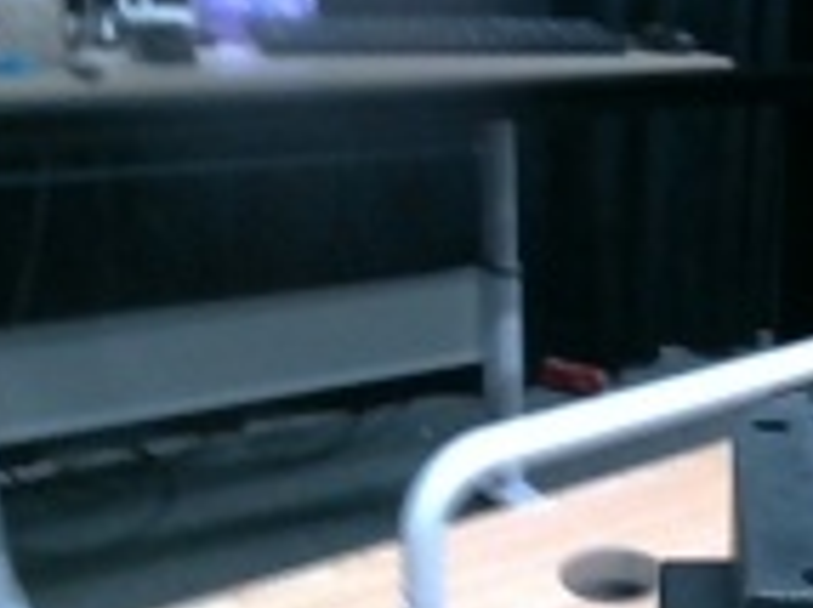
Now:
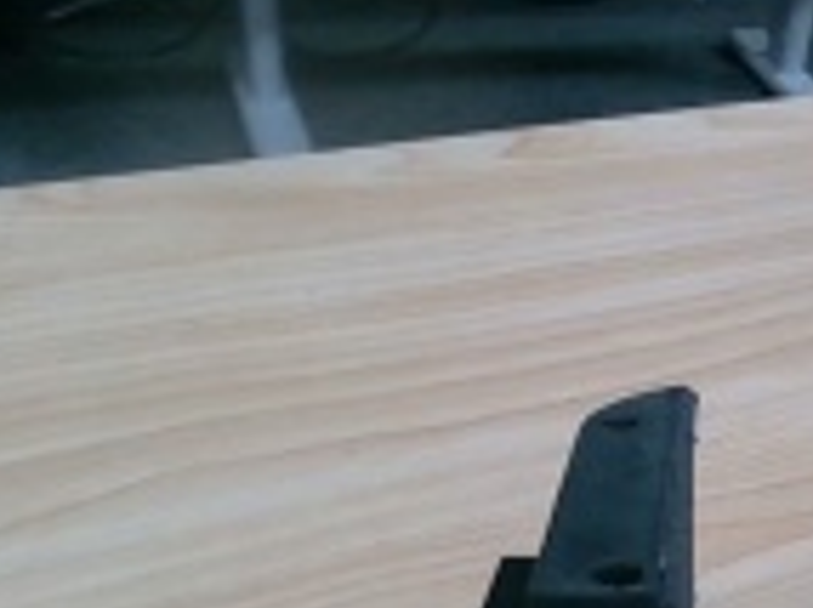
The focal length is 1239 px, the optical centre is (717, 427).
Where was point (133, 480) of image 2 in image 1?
out of view
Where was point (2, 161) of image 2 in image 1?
out of view
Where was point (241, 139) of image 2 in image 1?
out of view
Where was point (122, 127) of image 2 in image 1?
out of view
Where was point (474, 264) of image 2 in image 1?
out of view
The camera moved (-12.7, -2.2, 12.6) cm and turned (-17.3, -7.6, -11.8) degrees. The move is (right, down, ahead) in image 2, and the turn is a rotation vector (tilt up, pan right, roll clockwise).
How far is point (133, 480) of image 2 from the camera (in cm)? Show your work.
Match in image 1: out of view, so can't triangulate
Estimated depth ~ 26.2 cm
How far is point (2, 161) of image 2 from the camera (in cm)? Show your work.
Match in image 1: out of view, so can't triangulate
Estimated depth ~ 138.1 cm
